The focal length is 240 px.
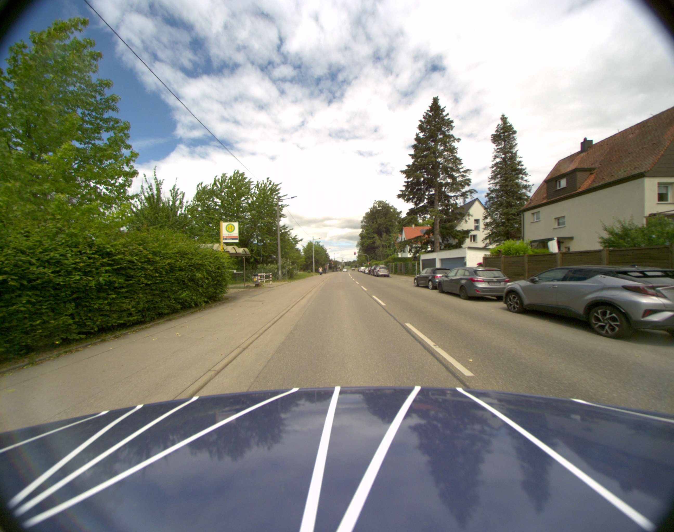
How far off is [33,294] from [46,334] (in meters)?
0.76

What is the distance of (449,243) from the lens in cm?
3508

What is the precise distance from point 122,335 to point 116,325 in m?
0.59

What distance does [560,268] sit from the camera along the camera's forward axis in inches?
422

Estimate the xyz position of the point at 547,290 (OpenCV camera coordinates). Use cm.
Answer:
(567, 59, 641)

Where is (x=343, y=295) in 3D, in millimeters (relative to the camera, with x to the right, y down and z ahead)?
(307, 1506, 13401)

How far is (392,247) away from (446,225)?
4449 centimetres

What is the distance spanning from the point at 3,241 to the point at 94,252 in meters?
1.14

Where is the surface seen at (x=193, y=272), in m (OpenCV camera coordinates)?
(-4.86, 0.13, 7.95)

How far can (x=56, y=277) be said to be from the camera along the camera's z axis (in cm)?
420

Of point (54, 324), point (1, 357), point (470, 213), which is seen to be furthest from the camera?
point (470, 213)

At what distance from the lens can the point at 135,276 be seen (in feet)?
19.1

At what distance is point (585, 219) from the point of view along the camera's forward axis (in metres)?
17.6

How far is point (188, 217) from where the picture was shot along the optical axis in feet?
56.2

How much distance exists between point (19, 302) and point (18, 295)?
0.50ft

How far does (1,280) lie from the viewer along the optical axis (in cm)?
347

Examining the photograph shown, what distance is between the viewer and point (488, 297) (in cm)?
971

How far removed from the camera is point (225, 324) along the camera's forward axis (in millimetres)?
6812

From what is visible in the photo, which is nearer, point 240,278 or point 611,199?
point 611,199

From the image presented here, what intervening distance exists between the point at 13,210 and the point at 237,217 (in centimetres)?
2087

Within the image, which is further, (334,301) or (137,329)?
(334,301)

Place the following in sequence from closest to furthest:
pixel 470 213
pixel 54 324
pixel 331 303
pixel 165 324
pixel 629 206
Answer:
1. pixel 54 324
2. pixel 165 324
3. pixel 331 303
4. pixel 629 206
5. pixel 470 213

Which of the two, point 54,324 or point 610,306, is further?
point 610,306
